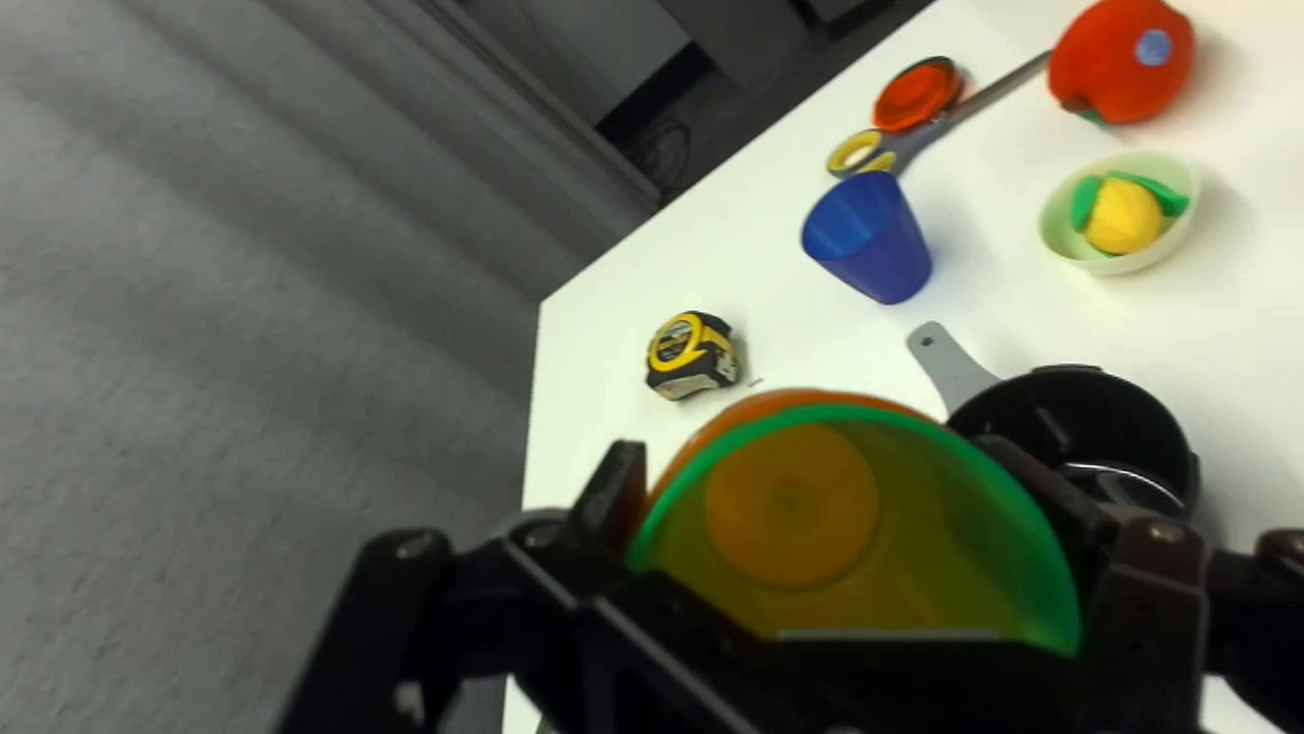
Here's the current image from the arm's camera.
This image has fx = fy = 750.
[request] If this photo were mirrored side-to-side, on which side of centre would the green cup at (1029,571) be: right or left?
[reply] Left
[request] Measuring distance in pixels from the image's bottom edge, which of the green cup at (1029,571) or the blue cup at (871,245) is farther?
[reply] The blue cup
